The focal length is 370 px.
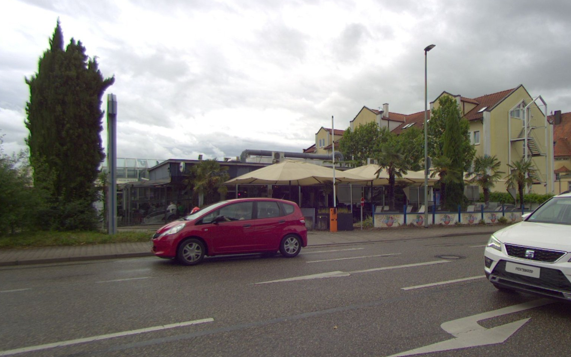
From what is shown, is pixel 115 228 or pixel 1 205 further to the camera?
pixel 115 228

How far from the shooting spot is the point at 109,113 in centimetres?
1316

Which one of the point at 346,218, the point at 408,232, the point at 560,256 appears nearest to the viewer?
the point at 560,256

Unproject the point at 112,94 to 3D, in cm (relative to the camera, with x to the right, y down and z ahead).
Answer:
(-595, -278, 1335)

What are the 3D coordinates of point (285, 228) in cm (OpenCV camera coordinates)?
(1, 122, 945)

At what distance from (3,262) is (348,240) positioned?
9.54m

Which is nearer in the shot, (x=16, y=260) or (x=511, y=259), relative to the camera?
(x=511, y=259)

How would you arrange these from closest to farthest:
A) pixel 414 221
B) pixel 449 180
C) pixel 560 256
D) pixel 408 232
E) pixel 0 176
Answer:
pixel 560 256 → pixel 0 176 → pixel 408 232 → pixel 414 221 → pixel 449 180

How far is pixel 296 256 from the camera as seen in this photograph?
9.33 meters

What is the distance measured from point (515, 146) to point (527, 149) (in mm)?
2297

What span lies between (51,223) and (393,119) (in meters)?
48.6

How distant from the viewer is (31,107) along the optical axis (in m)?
13.6

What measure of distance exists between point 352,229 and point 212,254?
8241 millimetres

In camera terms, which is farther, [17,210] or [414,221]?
[414,221]

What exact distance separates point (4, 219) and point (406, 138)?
122 feet

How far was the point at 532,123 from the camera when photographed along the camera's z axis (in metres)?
42.1

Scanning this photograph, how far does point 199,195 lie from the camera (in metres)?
24.8

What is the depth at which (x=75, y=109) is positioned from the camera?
45.2ft

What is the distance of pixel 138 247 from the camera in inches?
413

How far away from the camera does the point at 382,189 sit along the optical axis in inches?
1261

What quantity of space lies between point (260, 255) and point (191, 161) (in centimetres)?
1638

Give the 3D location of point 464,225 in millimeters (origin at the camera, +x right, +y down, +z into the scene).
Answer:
(9015, 2283, 17985)

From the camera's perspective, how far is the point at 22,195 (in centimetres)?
1205
